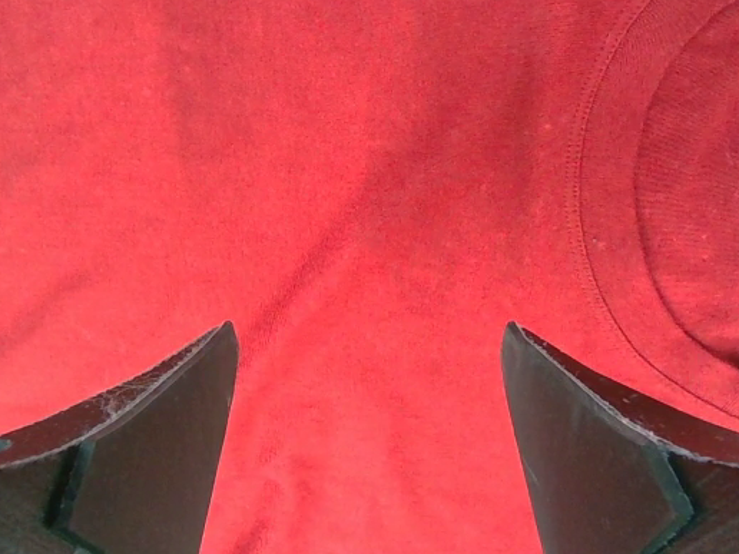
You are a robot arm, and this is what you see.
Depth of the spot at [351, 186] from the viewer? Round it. around 22cm
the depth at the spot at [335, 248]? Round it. around 23cm
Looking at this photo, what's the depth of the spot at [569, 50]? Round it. around 19cm
